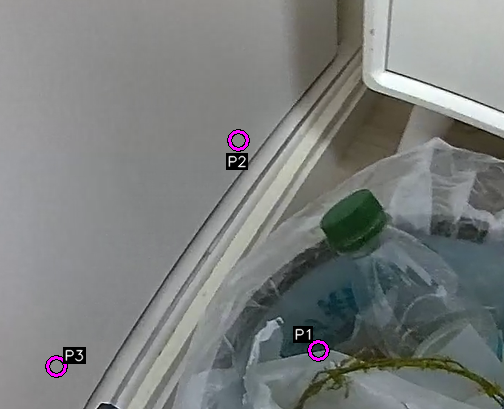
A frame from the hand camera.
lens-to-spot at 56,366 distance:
36.8 cm.
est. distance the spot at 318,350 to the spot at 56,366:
25.0 cm.
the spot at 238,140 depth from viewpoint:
53.5 cm.
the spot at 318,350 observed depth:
25.7 cm.
